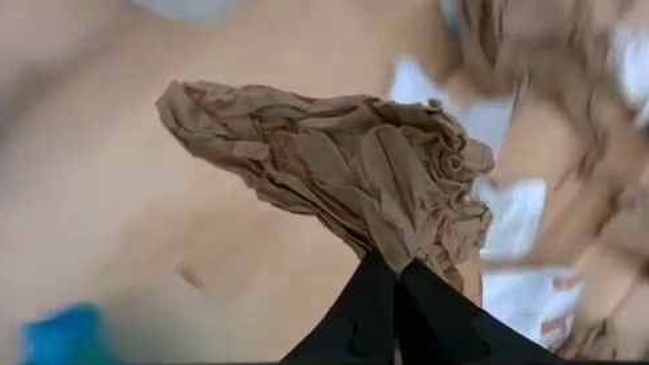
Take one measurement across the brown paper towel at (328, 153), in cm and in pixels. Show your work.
True size ≈ 9.7 cm
Edge pixels: (167, 89), (489, 217)
Size in the image = √((489 − 167)² + (217 − 89)²) = 347 px
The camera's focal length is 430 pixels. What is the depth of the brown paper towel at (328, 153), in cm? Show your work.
Depth = focal length × true size ÷ size in the image = 430 × 9.7 ÷ 347 = 12.0 cm
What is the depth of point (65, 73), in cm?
26.0
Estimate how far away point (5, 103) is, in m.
0.25
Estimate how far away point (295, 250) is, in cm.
28.7
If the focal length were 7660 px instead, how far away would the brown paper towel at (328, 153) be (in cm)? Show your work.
Depth = focal length × true size ÷ size in the image = 7660 × 9.7 ÷ 347 = 214.1 cm
